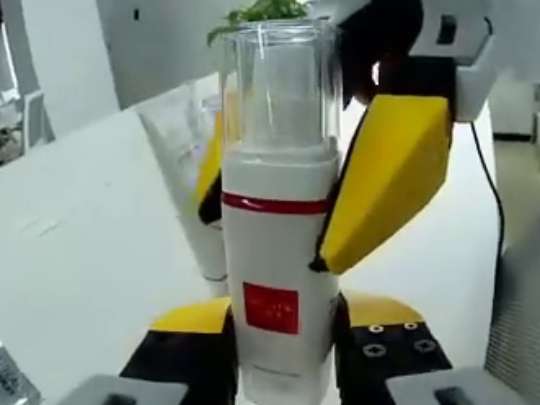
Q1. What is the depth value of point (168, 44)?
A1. Approximately 301.2 cm.

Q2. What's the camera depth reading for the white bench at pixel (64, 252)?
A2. Estimated at 41.3 cm.

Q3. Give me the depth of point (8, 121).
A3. Point (8, 121) sits about 208.0 cm away.

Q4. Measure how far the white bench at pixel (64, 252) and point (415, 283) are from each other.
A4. Close to 42.6 cm.

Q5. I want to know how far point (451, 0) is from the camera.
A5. 10.8 cm.

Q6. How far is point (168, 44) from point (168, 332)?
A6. Approximately 344.1 cm.

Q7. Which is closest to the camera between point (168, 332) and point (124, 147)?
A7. Point (168, 332), I think.

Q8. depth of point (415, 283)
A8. 28.3 cm or so.

